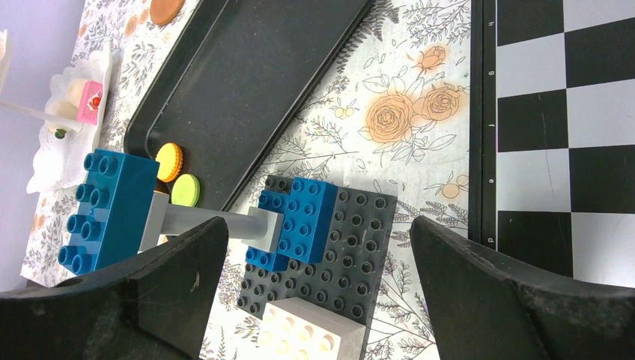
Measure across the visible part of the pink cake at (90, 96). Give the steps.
Actual span ≈ 7.0 cm
Edge pixels: (86, 122), (93, 81)
Apparent span = √((93 − 86)² + (122 − 81)²) = 42 px
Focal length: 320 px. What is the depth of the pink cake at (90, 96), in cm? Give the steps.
Depth = focal length × actual span / apparent span = 320 × 7.0 / 42 = 53.3 cm
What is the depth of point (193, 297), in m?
0.110
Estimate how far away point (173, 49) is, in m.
0.421
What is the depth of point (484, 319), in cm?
8.2
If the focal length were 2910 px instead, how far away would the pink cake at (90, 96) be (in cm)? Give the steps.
Depth = focal length × actual span / apparent span = 2910 × 7.0 / 42 = 485.0 cm
